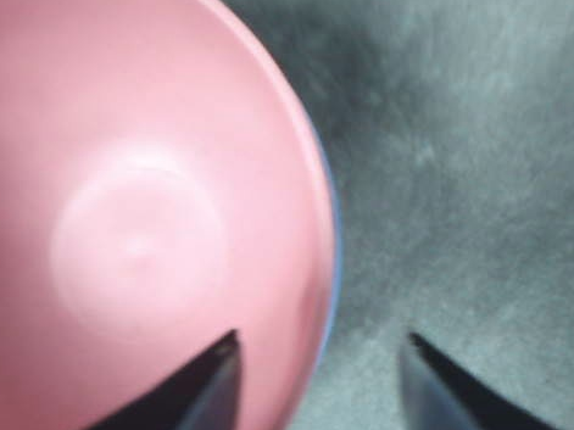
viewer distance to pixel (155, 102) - 0.191 metres.
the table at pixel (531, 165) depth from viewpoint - 0.196 metres.
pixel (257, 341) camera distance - 0.173 metres.
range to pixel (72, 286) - 0.211 metres.
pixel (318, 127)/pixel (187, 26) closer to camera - Pixel (187, 26).
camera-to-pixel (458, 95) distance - 0.201 metres.
